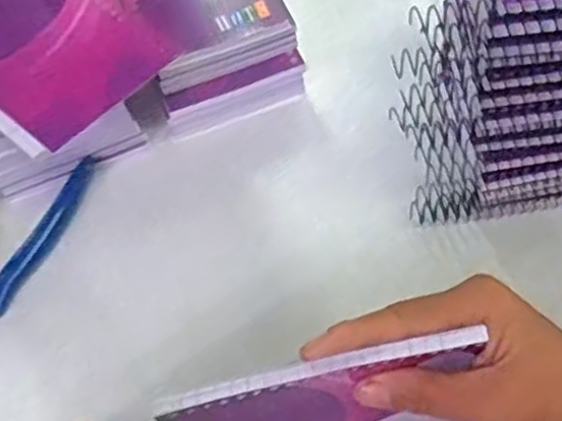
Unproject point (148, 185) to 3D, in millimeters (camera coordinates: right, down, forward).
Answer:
(-71, -15, 426)

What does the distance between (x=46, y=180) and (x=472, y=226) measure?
0.764ft

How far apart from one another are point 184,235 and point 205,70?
92 mm

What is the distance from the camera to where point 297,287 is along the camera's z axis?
1.274 feet

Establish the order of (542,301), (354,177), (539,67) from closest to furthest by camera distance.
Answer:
(539,67) < (542,301) < (354,177)

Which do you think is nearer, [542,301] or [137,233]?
[542,301]

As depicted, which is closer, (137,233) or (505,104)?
(505,104)

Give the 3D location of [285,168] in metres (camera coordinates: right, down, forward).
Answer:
(0.004, -0.024, 0.419)

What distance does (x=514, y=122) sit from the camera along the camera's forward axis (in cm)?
32.4

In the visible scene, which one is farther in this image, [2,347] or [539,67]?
[2,347]

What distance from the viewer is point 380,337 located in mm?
286

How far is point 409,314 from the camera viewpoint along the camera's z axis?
29.0 cm

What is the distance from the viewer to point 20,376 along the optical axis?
0.387m

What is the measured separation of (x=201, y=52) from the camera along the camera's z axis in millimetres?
413

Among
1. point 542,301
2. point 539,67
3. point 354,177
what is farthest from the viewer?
point 354,177

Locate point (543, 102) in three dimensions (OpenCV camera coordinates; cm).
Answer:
(11.9, -4.9, 31.5)

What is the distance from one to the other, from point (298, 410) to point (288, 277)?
0.235ft

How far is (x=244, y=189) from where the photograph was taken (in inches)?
16.47

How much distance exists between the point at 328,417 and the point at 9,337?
16.4 cm

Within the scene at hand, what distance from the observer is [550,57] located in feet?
0.952

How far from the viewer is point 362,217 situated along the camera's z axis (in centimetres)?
39.8

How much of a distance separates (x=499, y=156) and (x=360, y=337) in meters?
0.121

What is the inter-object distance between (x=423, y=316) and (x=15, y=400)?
20.5 centimetres
